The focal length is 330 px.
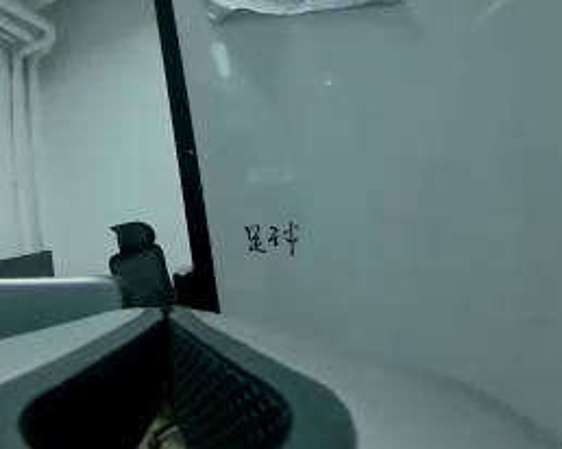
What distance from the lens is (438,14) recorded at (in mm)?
294

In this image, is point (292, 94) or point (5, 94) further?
point (5, 94)

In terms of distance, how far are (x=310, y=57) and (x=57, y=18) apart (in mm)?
3148

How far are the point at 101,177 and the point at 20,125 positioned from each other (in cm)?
86.8

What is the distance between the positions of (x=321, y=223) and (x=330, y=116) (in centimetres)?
9.9

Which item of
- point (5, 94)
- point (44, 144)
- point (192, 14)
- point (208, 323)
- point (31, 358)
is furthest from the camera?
point (44, 144)

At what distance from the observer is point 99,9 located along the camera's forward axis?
2.086m

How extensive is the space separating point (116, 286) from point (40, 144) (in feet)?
9.525

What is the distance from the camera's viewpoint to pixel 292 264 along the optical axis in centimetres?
32.1

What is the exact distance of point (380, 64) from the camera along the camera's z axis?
0.984ft

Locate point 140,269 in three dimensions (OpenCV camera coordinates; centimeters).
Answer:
(-75.8, 27.1, 173.4)

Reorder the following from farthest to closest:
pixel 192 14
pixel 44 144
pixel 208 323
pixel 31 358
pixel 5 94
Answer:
pixel 44 144 > pixel 5 94 > pixel 192 14 > pixel 208 323 > pixel 31 358

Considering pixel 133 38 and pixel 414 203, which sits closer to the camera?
pixel 414 203

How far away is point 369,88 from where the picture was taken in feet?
0.993

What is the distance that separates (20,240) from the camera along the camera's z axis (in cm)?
206.3

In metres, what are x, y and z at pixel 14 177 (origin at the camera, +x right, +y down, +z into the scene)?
(-2.057, -0.289, 2.005)

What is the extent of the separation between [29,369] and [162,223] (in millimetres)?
2342

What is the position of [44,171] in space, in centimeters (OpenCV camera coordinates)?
(-194.8, -38.4, 225.3)

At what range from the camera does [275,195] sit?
31.4 cm

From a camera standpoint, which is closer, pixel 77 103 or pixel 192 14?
pixel 192 14

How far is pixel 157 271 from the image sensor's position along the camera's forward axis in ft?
6.102

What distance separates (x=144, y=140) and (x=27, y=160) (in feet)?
3.477

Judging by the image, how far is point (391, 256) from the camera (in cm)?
32.0
